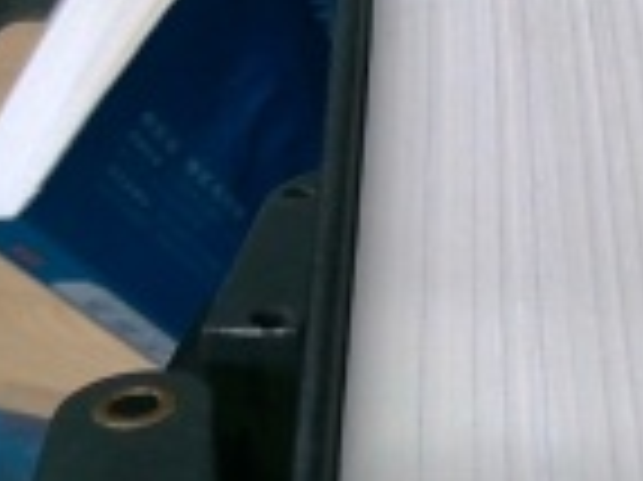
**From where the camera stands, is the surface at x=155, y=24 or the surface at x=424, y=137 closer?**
The surface at x=424, y=137.

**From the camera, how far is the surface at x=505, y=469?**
6.6 centimeters.

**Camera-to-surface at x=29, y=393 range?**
59.2 centimeters.

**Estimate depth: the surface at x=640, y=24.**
8.1 centimeters.

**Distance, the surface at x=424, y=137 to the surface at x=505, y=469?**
2.8 centimeters.

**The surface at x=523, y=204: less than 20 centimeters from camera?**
Yes.

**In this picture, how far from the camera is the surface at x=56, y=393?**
58.2 centimeters.

